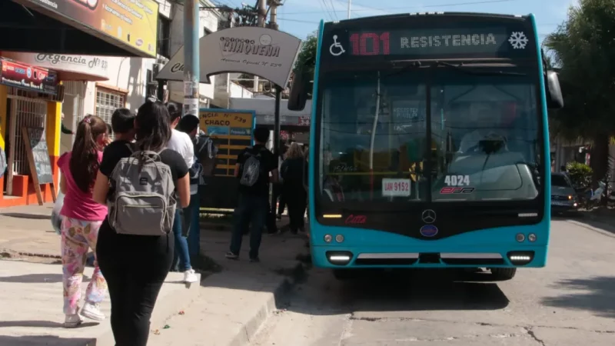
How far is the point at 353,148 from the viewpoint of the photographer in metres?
7.72

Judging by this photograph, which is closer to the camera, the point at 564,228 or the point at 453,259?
the point at 453,259

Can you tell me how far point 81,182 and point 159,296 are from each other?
1672 mm

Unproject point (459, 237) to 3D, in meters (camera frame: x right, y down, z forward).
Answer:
(1.66, 0.71, 7.49)

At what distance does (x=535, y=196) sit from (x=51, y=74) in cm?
1081

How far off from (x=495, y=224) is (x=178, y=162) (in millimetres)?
4435

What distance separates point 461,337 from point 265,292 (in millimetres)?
2331

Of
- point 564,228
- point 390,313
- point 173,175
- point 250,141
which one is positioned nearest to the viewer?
point 173,175

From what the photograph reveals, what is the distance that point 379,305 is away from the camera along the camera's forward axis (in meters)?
7.89

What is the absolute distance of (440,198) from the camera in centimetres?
757

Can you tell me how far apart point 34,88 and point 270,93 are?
2295 centimetres

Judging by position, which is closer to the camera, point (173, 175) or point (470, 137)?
point (173, 175)

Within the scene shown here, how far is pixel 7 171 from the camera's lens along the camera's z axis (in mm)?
14242

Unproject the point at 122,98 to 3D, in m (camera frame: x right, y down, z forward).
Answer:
(-5.16, -2.09, 19.08)

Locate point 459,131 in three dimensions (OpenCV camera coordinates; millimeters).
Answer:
(1701, -469, 7660)

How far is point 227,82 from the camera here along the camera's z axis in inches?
1141

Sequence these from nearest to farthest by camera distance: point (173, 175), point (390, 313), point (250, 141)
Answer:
point (173, 175) → point (390, 313) → point (250, 141)

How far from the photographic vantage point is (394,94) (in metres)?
7.75

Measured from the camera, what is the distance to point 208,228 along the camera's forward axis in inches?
522

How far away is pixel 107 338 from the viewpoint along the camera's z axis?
5020 mm

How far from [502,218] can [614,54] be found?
1931 cm

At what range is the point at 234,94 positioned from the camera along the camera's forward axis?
31562 millimetres

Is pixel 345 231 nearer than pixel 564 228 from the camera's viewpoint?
Yes
